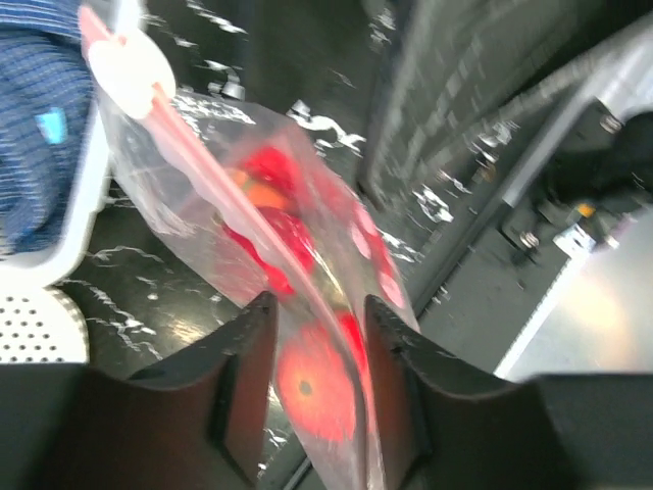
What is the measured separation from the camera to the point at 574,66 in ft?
0.28

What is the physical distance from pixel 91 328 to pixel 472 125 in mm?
388

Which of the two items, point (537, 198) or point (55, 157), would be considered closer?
point (55, 157)

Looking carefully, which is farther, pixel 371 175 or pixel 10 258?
pixel 10 258

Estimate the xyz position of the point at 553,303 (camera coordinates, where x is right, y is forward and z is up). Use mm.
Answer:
(274, 479, -67)

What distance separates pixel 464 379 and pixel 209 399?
0.151 feet

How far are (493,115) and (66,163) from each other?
0.994ft

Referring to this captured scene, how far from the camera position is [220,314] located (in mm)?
392

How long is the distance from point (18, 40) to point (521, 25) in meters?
0.32

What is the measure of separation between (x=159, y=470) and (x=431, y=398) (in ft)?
0.14

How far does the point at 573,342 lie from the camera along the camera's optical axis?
1.608ft

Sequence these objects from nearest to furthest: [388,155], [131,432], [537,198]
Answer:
[131,432], [388,155], [537,198]

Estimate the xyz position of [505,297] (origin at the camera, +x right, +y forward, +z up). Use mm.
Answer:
(207, 461, -57)

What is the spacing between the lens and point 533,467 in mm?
36

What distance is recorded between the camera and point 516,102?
93 mm

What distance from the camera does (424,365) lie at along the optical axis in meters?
0.08

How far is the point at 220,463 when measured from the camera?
0.251ft

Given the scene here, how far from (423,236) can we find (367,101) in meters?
0.15

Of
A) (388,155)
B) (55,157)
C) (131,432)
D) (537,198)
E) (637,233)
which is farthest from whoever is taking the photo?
(637,233)

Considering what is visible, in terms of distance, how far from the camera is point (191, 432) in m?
0.06

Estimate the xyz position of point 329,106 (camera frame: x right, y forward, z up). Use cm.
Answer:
(0.1, 40.2, 14.4)

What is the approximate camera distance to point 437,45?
0.08 meters

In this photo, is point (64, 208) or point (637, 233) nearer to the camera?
point (64, 208)
